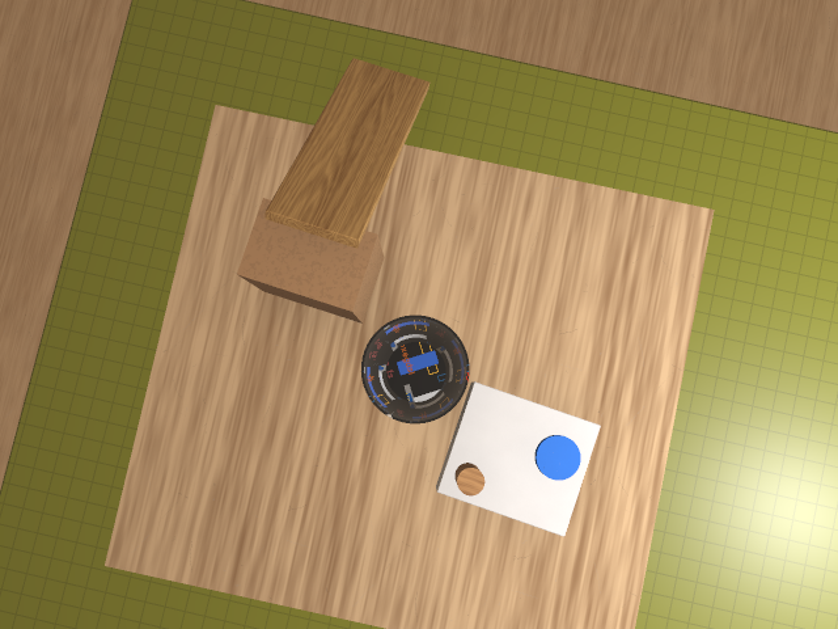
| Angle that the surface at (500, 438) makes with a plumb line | 90 deg |
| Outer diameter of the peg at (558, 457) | 1.2in |
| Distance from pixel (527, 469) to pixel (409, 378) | 4.4in |
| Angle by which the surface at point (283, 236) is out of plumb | 90 deg |
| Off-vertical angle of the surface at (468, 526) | 90 deg |
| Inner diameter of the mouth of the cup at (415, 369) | 2.7in |
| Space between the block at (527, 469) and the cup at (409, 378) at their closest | 0.4in |
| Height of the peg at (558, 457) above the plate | 0.4in |
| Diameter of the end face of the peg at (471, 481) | 0.7in |
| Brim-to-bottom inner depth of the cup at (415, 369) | 3.1in |
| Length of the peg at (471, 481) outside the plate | 1.6in |
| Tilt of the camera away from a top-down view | 5 deg |
